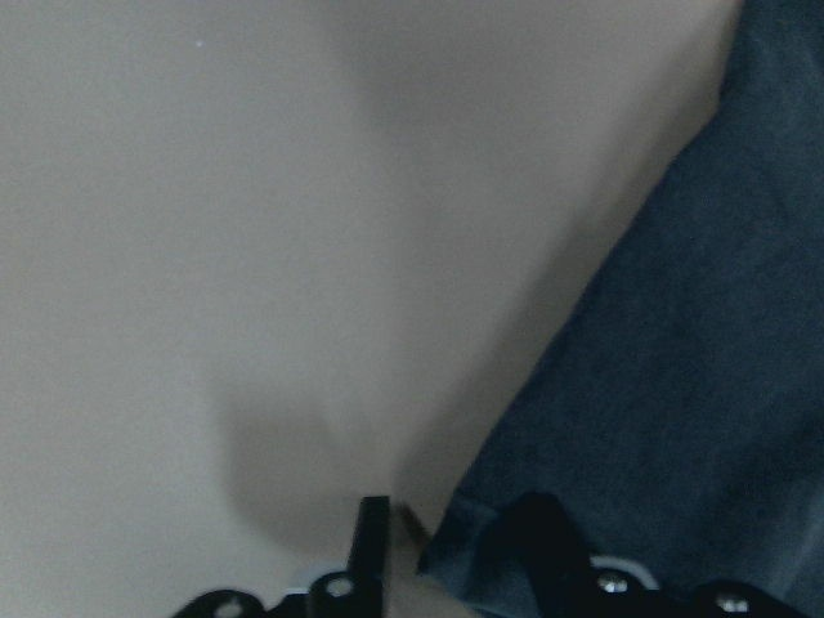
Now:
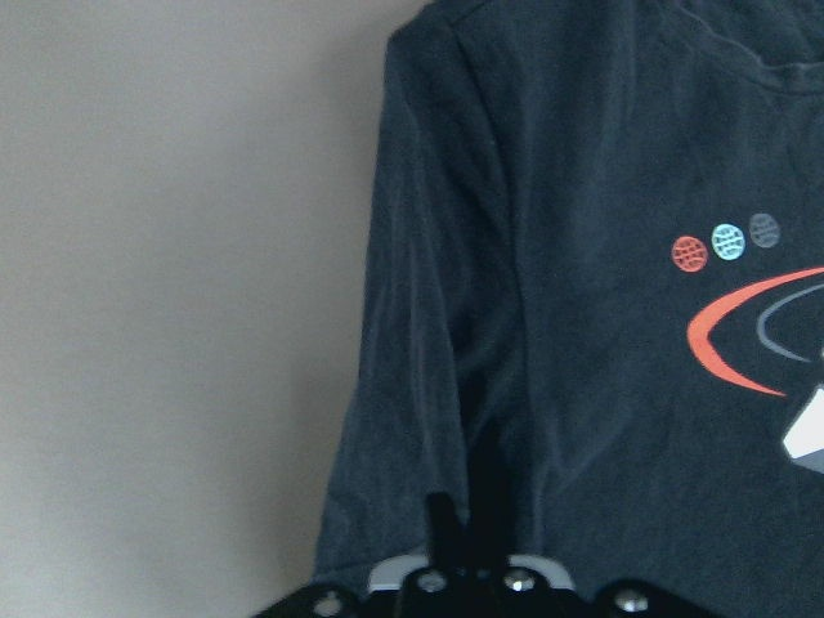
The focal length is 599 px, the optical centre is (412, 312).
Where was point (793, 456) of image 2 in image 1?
out of view
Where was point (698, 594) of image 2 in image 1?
out of view
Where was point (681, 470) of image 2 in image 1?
out of view
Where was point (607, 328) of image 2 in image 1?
out of view
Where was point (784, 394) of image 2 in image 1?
out of view
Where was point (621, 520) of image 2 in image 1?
out of view
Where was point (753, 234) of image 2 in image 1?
out of view
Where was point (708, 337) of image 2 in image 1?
out of view
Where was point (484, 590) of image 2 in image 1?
on the gripper
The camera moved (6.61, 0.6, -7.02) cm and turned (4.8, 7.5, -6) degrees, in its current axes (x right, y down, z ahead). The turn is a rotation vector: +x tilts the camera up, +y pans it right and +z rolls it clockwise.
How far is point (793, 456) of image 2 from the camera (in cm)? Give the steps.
In image 1: out of view, so can't triangulate
Estimated depth ~ 27.4 cm
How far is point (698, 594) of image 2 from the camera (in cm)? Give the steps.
In image 1: out of view, so can't triangulate
Estimated depth ~ 25.9 cm
